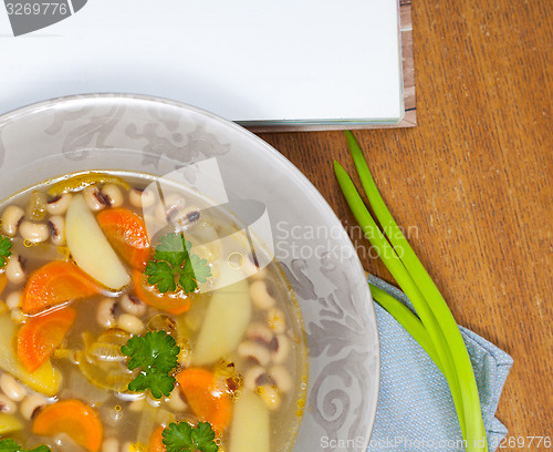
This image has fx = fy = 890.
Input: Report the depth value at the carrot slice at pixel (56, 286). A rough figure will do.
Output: about 38 cm
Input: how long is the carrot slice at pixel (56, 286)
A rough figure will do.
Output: about 3 cm
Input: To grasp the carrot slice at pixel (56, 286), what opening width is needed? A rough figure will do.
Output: about 2 cm
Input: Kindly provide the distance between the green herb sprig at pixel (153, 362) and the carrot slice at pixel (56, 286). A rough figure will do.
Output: about 5 cm
